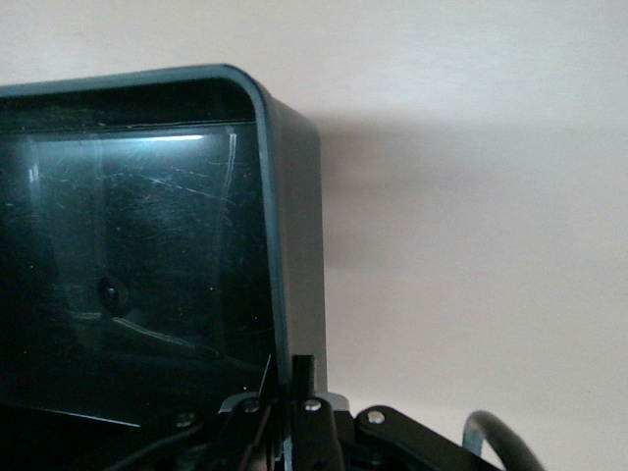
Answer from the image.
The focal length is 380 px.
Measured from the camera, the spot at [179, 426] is 10.6 cm away.
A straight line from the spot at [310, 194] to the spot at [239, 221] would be 7.9 cm long.
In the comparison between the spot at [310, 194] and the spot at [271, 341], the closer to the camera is the spot at [310, 194].
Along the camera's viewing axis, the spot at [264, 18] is 29.4 cm out.
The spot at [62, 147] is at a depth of 24.0 cm.
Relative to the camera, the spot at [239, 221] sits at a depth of 22.9 cm.
